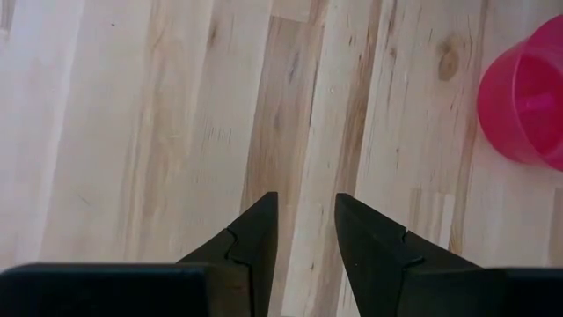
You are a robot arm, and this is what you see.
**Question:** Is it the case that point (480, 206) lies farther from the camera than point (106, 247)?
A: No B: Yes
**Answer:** B

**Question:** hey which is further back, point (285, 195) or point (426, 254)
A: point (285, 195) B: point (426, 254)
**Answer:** A

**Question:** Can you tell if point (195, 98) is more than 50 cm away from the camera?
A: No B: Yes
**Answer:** A

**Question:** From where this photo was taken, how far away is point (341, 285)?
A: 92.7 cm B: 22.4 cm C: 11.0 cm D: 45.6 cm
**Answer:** B

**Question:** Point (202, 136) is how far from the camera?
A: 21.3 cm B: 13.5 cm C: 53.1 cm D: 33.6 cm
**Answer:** A

